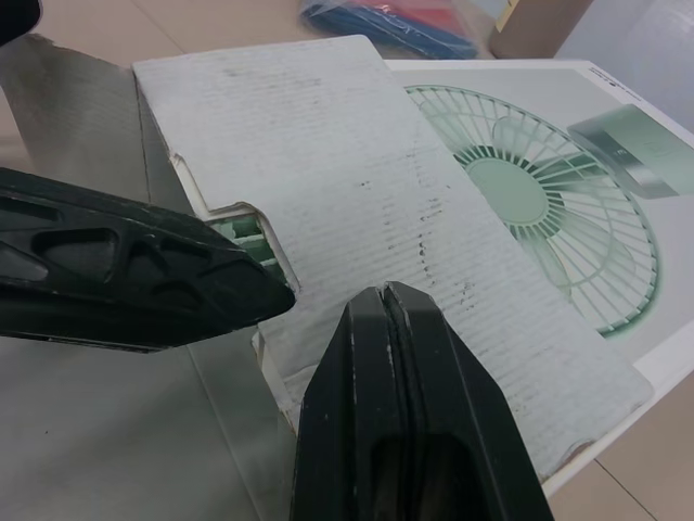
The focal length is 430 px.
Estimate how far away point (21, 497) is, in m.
0.112
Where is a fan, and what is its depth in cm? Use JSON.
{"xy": [557, 200], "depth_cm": 14.8}
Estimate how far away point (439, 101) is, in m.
0.165
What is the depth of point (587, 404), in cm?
9.7
